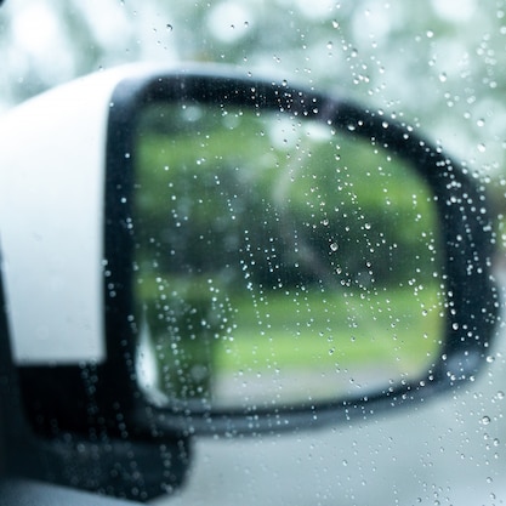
> What distance is the black mirror frame from the camera at?
About 29.4 inches.
> Find the depth of the mirror glass at (277,261).
About 30.7 inches.
> how far away is the mirror glass at (277,261) from the black mirror frame at (358,124)
About 3.4 inches.
> Depth to the spot at pixel (502,227), please.
About 27.6 inches.
> Check: the spot at pixel (193,198) nearer than 62 inches to camera? Write 1 for yes and 0 for no.
1
> how far is it the spot at pixel (502,227) to the spot at pixel (166,411)
About 10.3 inches.
> Tell me how far into the scene the spot at pixel (274,410) sits, measured from the camera.
About 31.3 inches.
